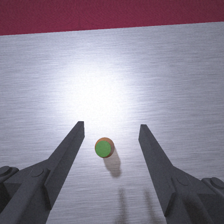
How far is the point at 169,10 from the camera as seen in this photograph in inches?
66.10

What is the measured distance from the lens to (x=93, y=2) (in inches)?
68.02

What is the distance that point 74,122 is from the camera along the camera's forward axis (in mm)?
371

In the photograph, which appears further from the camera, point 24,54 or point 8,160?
point 24,54

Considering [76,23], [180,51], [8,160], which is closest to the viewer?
[8,160]

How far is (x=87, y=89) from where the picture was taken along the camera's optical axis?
0.40 meters

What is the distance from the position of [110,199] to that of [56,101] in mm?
354

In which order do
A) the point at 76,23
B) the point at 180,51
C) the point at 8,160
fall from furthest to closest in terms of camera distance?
1. the point at 76,23
2. the point at 180,51
3. the point at 8,160

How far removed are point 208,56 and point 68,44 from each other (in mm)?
560

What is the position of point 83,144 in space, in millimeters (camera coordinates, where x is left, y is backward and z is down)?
(92, -353, 105)

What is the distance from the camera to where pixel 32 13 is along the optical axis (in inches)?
66.05

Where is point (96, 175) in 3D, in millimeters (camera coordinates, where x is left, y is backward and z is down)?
(45, -331, 190)

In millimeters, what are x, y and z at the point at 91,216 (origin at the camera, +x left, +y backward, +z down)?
(58, -305, 288)

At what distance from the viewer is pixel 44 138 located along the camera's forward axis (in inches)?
14.13

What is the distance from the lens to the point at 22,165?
0.34 meters

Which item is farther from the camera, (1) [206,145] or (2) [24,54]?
(2) [24,54]

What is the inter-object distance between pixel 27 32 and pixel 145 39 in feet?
6.36

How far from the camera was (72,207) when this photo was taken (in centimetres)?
31.1

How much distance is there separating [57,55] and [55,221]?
544 mm

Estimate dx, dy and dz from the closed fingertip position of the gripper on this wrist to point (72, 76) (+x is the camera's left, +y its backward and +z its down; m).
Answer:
(0.148, -0.310, -0.152)

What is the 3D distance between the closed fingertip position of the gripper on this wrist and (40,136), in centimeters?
34.8

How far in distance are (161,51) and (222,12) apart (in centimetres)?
227.1

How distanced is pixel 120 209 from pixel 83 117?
11.37 inches

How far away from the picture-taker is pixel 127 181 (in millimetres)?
326

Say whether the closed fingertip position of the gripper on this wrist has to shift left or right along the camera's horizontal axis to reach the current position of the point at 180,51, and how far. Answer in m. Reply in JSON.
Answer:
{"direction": "right", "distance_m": 0.272}

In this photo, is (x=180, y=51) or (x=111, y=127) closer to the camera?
(x=111, y=127)

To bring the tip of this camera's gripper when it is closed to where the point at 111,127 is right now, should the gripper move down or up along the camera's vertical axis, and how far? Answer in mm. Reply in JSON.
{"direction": "down", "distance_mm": 34}
